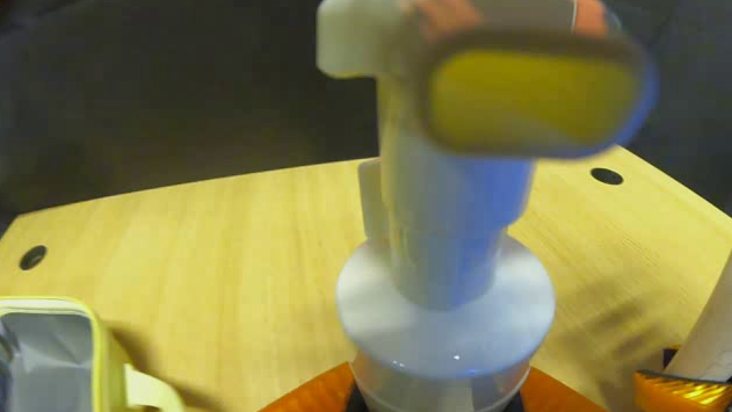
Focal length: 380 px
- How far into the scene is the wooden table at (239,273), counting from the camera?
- ~334 mm
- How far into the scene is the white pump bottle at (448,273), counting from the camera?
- ~69 mm
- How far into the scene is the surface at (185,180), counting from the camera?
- ~478 mm
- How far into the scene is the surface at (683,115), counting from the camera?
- ~543 mm
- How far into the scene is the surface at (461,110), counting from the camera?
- ~46 mm
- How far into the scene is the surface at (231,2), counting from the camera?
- ~331 mm
